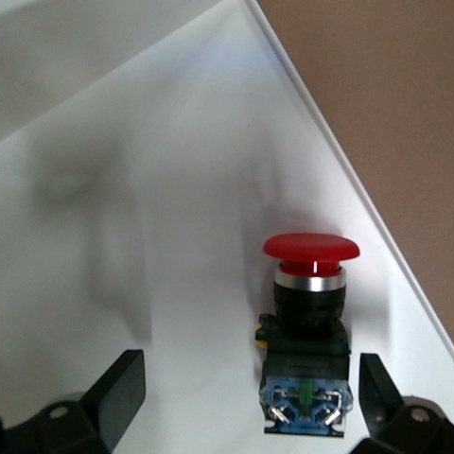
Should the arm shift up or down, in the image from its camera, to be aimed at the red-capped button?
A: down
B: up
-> B
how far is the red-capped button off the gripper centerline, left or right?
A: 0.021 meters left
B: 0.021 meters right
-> B
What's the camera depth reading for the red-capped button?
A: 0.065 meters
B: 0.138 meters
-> B
